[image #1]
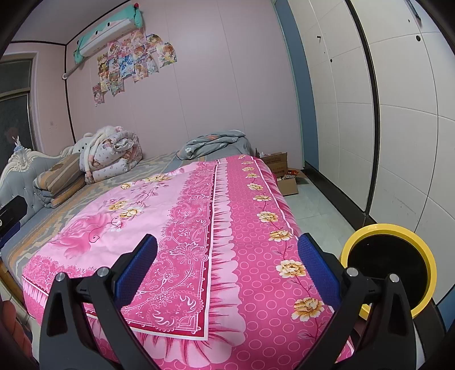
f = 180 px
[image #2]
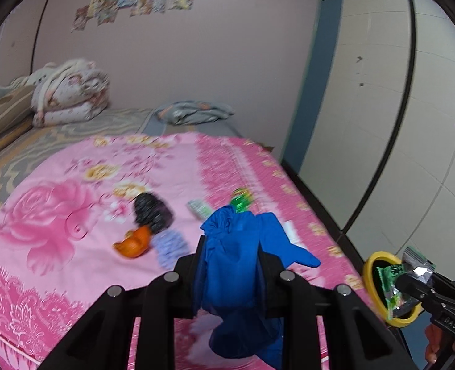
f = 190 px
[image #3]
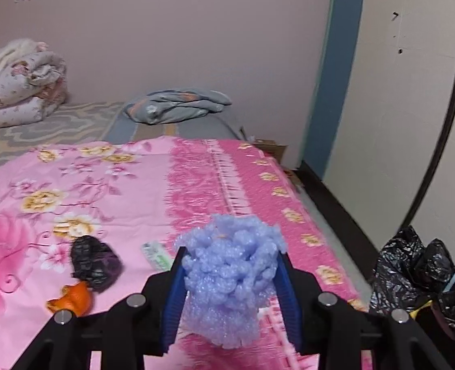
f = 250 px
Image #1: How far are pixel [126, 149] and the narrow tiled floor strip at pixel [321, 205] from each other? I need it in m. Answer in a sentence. That's roughly 1.87 meters.
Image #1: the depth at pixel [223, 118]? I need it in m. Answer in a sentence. Pixel [223, 118] sits about 1.71 meters away.
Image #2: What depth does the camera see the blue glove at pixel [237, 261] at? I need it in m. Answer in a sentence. I'd say 0.09 meters.
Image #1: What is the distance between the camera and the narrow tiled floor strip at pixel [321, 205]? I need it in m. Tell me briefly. Somewhere near 1.33 meters.
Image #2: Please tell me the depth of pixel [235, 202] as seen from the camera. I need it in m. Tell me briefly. Approximately 0.39 meters.
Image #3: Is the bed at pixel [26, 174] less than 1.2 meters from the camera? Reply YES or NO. YES
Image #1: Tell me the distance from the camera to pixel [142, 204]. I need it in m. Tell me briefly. Roughly 0.60 meters from the viewpoint.
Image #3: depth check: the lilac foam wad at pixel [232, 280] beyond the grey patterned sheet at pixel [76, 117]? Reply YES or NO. NO
